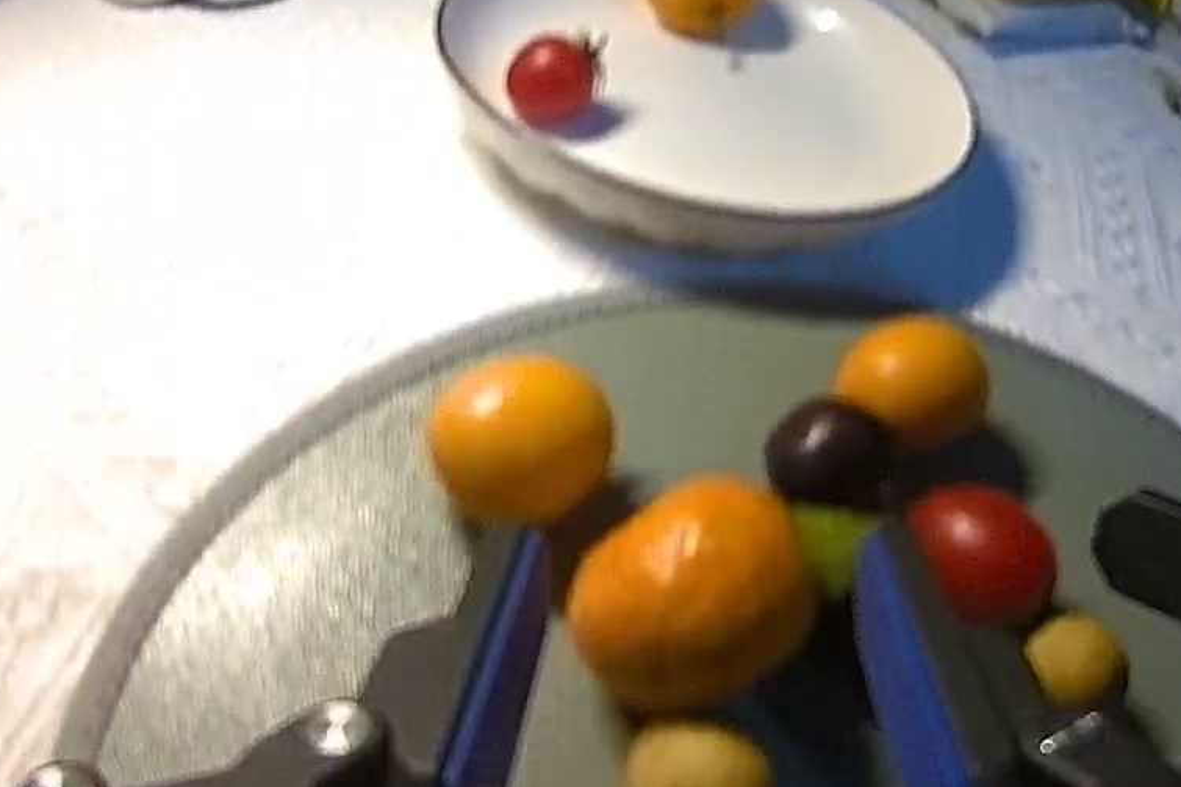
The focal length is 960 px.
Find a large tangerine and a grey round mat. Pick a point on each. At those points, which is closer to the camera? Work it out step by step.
Large tangerine: pixel (692, 614), depth ≈ 14.6 cm
Grey round mat: pixel (329, 495), depth ≈ 18.6 cm
Depths: 14.6 < 18.6
Closer to the camera: large tangerine
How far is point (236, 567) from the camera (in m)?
0.17
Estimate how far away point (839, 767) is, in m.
0.17
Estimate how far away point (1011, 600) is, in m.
0.18
